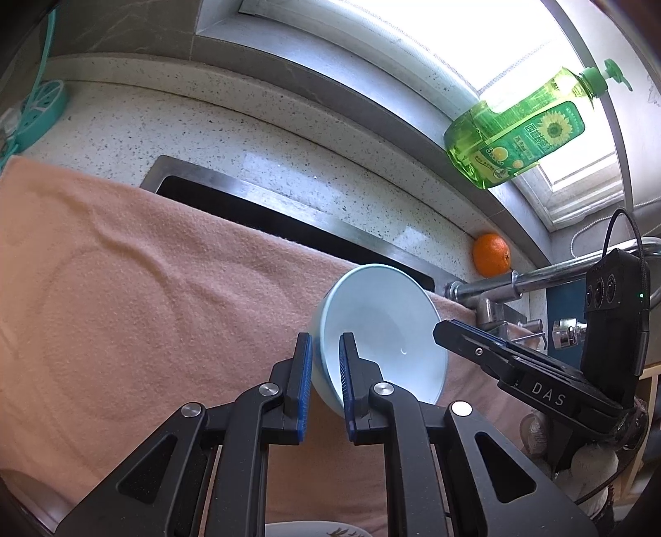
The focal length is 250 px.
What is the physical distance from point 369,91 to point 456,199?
19.3cm

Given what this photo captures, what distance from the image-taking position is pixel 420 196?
1.100 ft

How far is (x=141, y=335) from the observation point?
0.133 meters

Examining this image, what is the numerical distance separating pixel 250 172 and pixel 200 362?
7.33 inches

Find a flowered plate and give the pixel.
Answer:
(314,529)

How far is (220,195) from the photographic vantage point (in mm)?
216

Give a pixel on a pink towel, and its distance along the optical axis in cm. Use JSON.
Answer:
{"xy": [124, 289], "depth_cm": 13.4}

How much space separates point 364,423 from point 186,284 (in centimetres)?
14.5

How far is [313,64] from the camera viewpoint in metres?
0.205

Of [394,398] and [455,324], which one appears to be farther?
[455,324]

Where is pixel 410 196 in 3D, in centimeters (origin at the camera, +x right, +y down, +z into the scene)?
(12.2, -11.3, 34.1)

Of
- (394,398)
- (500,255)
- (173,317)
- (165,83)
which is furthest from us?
(500,255)

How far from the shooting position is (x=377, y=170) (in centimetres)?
30.9

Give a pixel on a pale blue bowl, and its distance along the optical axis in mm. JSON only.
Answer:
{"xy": [384, 326], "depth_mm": 176}

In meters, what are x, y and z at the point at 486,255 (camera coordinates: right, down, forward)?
(0.256, -0.030, 0.347)

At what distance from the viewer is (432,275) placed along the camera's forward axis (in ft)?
1.034

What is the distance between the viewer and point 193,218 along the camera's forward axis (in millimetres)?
167

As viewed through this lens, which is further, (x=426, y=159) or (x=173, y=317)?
(x=426, y=159)

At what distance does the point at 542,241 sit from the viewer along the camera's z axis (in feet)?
1.334

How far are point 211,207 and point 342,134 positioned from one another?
6.66 inches
